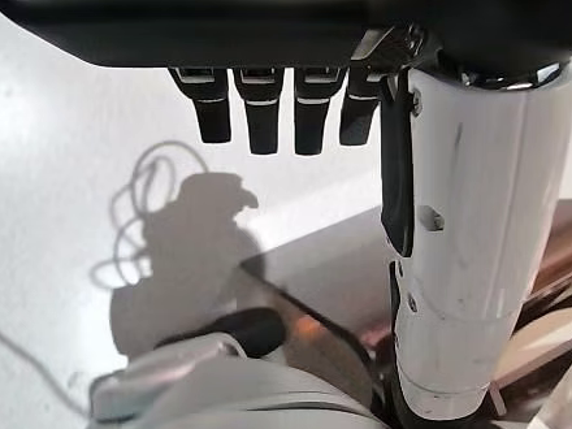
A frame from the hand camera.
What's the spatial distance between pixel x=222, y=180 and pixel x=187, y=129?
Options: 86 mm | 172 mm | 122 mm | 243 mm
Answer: 86 mm
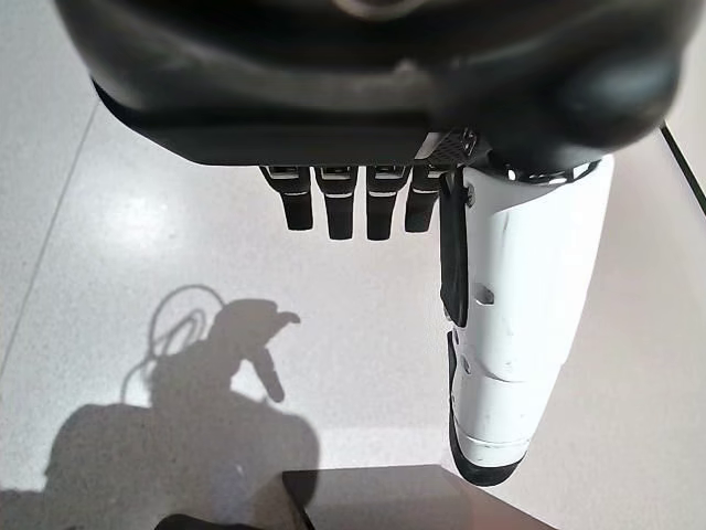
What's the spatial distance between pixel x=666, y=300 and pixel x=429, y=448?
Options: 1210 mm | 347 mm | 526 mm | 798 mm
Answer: 798 mm
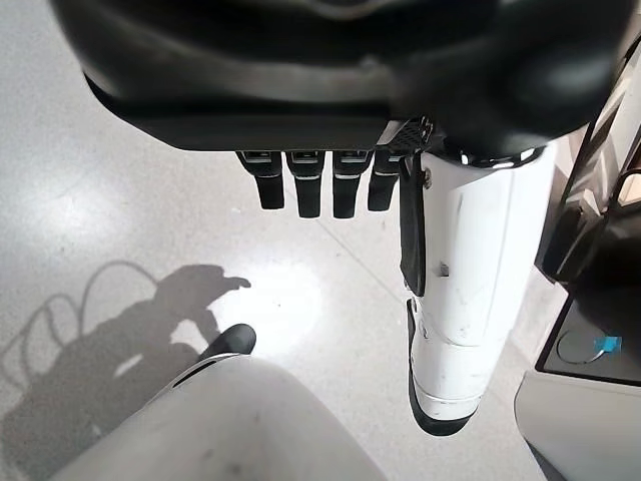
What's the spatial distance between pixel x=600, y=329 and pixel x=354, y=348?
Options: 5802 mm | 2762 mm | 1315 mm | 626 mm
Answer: 626 mm
